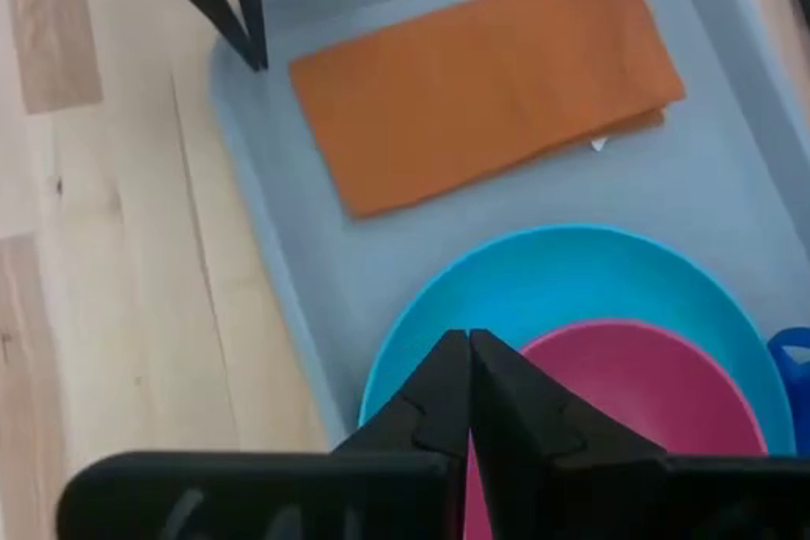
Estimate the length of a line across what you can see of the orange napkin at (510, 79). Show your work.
Actual span ≈ 23.8 cm
Endpoints: (317, 142), (656, 32)
Span in the image = √((656 − 317)² + (142 − 32)²) = 356 px
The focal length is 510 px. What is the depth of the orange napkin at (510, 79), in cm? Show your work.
Distance from the camera = focal length × actual span / span in the image = 510 × 23.8 / 356 = 34.1 cm
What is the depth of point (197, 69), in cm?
32.4
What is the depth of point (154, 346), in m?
0.300
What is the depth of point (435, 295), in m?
0.286
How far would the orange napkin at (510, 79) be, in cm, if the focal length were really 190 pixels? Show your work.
Distance from the camera = focal length × actual span / span in the image = 190 × 23.8 / 356 = 12.7 cm
